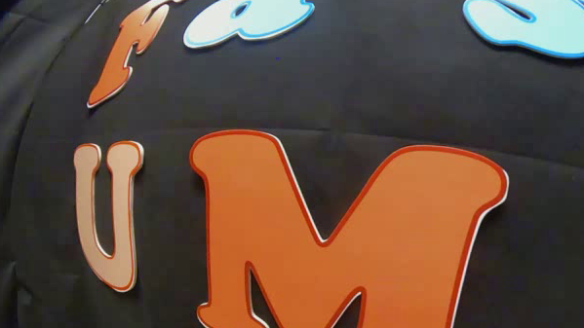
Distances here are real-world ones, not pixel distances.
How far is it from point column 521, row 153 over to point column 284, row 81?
~0.263 m

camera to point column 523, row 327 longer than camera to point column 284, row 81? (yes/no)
no

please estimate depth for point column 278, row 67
~0.356 m

